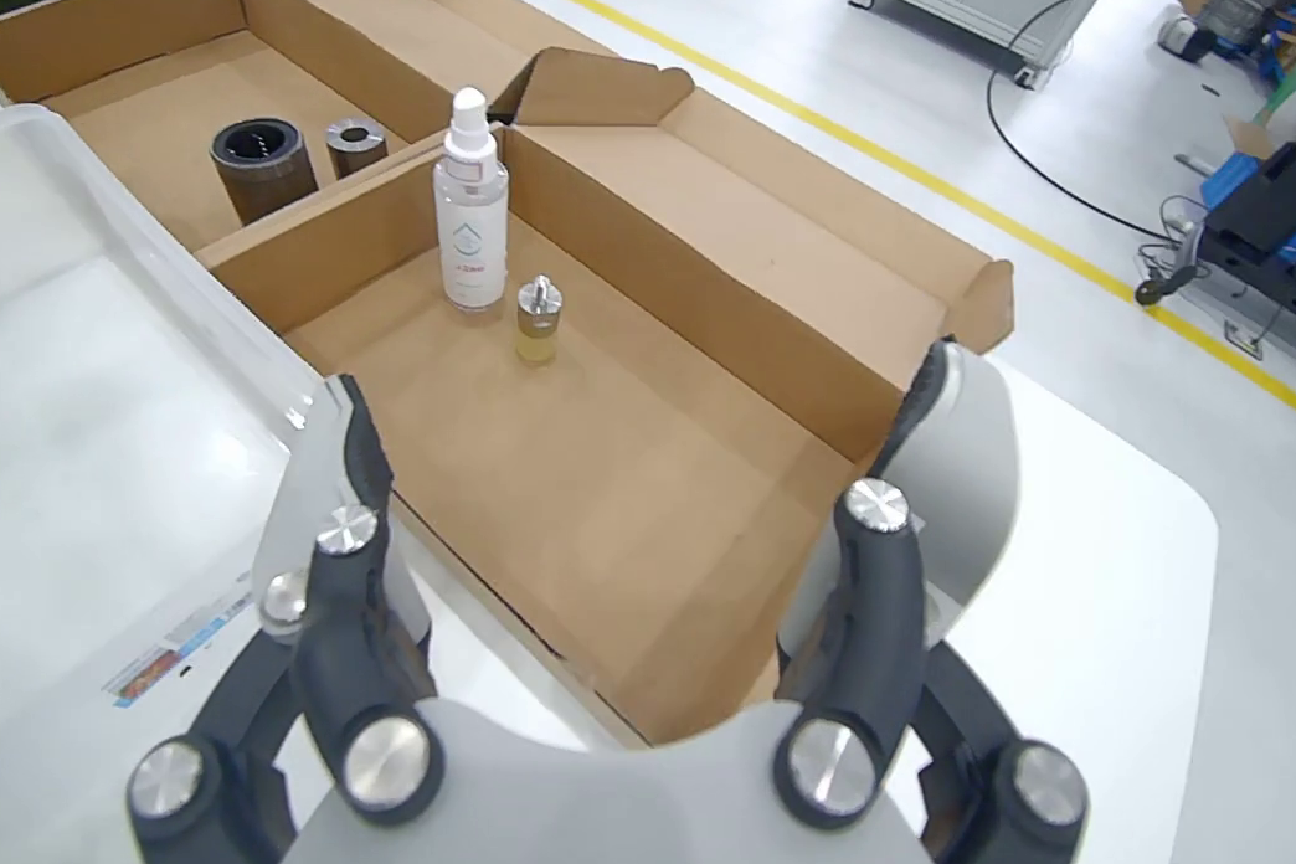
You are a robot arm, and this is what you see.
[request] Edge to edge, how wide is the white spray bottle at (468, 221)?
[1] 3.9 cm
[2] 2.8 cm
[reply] 1
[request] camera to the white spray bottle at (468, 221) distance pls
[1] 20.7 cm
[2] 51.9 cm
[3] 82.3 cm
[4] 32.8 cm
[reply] 4
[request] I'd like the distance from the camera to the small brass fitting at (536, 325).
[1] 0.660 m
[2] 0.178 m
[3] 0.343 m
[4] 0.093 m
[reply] 3
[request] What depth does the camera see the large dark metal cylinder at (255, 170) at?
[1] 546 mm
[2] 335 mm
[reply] 2
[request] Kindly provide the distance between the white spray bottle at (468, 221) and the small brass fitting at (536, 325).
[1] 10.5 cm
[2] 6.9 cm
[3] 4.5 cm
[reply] 2
